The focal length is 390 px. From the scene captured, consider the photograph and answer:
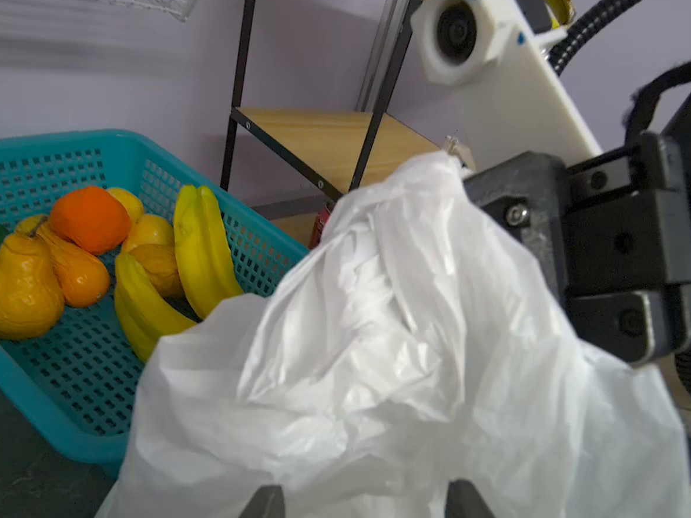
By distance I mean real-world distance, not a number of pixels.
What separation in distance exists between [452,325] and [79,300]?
41.7cm

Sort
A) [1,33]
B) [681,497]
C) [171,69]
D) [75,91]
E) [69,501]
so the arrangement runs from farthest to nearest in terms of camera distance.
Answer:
[171,69], [75,91], [1,33], [69,501], [681,497]

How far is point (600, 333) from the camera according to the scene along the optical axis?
11.9cm

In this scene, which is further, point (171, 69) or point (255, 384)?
point (171, 69)

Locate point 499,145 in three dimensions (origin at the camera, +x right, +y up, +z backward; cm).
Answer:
(6.6, 4.5, -17.0)

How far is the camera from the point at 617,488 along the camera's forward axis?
0.087m

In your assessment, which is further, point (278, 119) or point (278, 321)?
point (278, 119)

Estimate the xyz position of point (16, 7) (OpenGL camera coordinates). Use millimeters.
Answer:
(-305, 216, -389)

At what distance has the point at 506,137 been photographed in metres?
0.167

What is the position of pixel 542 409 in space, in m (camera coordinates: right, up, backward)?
(0.042, -0.030, -0.081)

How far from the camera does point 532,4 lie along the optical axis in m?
0.157

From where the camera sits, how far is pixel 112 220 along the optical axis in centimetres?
42.5

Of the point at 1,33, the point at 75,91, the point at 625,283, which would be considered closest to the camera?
the point at 625,283

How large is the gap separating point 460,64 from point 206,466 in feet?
0.518

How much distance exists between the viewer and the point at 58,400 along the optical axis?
0.331 m

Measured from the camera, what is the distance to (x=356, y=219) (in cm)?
10.6

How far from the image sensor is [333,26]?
2.167ft

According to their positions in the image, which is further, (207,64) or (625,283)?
(207,64)

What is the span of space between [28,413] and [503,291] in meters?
0.262

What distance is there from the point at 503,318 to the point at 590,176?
8.3 cm

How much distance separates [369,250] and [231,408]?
0.049 metres

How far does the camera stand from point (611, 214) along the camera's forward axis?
0.125 metres

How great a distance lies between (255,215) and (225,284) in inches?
3.05
